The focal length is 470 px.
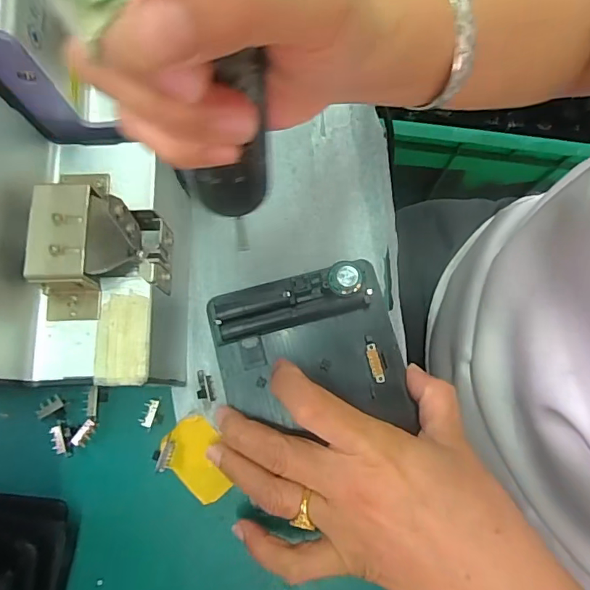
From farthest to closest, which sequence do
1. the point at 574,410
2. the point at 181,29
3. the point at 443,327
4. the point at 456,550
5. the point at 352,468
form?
1. the point at 443,327
2. the point at 574,410
3. the point at 352,468
4. the point at 456,550
5. the point at 181,29

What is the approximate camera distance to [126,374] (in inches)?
8.42

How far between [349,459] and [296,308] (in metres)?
0.098

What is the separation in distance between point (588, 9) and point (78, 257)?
29.3cm

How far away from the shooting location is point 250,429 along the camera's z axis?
25.8cm

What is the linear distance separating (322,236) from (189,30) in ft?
0.684

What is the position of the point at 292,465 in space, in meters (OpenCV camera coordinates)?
(-0.001, 0.088, 0.241)

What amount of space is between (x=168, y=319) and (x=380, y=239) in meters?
0.148

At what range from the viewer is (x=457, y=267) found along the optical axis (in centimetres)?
42.4

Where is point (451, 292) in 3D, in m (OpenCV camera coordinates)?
(0.139, -0.003, 0.412)

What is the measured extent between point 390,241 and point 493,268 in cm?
9.4

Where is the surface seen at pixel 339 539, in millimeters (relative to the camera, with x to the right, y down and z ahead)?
(22, 120, 231)

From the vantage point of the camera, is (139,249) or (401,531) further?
(139,249)

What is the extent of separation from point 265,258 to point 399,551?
18.3 cm

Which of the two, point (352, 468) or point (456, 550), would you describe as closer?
point (456, 550)

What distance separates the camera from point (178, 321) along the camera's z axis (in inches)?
11.58

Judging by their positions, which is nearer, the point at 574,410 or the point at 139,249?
the point at 139,249

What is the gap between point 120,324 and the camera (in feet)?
0.720

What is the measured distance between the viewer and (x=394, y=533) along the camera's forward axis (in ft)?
0.703

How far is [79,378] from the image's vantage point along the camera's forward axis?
21.5 centimetres

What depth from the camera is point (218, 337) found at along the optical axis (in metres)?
0.284

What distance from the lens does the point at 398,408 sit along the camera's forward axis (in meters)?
0.284

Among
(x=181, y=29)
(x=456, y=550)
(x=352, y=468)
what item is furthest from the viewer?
(x=352, y=468)
